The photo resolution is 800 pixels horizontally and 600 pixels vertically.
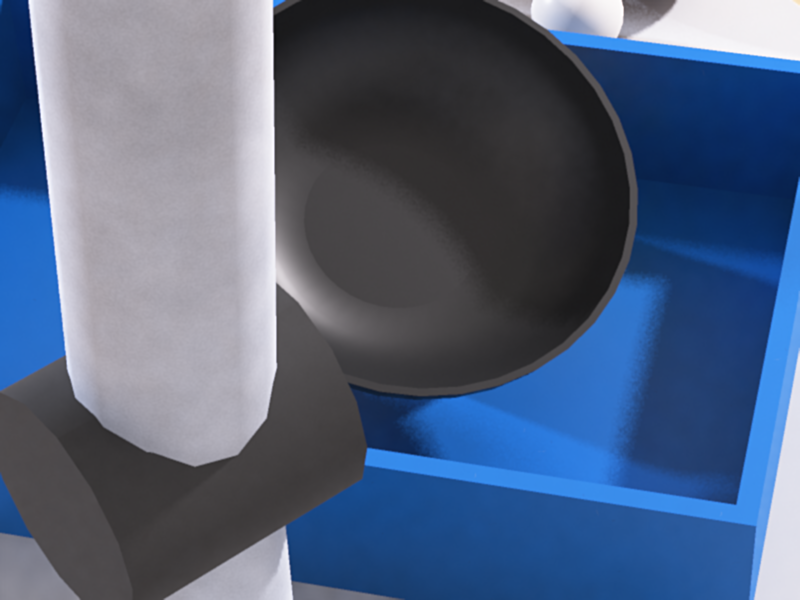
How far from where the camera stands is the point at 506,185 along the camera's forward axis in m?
1.08

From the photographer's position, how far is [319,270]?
105.0cm

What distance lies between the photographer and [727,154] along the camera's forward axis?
1.16 meters

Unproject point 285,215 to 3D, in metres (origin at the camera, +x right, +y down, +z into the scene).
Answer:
(-0.046, -0.034, 1.056)

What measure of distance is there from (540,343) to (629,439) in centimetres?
6.6

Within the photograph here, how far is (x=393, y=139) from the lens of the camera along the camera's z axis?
3.539 ft

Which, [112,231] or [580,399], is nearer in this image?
[112,231]

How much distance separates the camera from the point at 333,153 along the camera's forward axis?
1071mm

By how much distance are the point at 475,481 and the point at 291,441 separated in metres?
0.17

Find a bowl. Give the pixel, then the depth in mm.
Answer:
(443, 190), 1074 mm

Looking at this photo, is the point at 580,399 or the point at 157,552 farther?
the point at 580,399

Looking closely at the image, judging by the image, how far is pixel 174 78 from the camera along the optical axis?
0.66 m

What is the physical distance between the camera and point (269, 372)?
786 millimetres

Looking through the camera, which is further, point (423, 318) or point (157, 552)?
point (423, 318)

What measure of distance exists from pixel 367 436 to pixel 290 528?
0.271ft

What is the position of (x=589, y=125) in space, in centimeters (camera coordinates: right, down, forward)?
(7.6, -7.0, 106.2)

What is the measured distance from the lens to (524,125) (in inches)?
42.44

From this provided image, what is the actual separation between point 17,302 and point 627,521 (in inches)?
12.44
